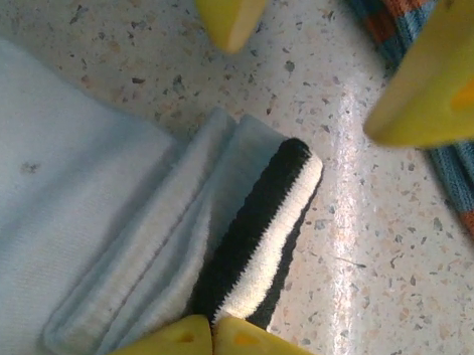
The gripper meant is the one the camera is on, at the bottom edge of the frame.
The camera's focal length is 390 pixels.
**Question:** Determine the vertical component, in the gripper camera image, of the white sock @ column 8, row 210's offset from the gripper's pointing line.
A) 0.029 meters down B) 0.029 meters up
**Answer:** B) 0.029 meters up

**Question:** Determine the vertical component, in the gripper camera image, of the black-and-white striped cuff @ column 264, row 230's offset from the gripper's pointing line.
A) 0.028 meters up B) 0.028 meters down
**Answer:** A) 0.028 meters up

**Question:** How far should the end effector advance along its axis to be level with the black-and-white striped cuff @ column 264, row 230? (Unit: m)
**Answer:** 0.005 meters

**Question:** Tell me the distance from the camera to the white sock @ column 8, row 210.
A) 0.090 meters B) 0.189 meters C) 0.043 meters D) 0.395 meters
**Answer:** A) 0.090 meters

